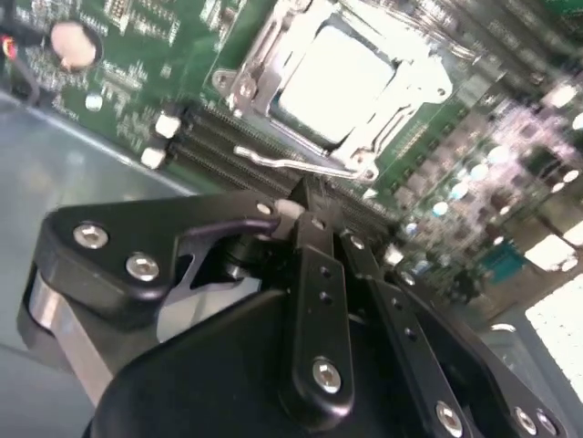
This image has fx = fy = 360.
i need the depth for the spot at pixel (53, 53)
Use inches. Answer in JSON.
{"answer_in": 6.9}
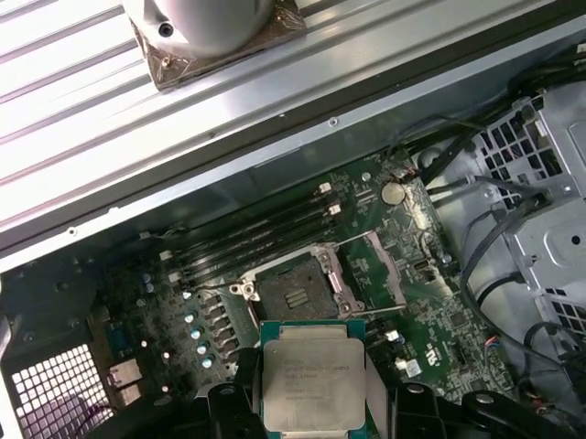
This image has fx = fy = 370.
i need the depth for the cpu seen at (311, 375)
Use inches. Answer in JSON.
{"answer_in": 5.9}
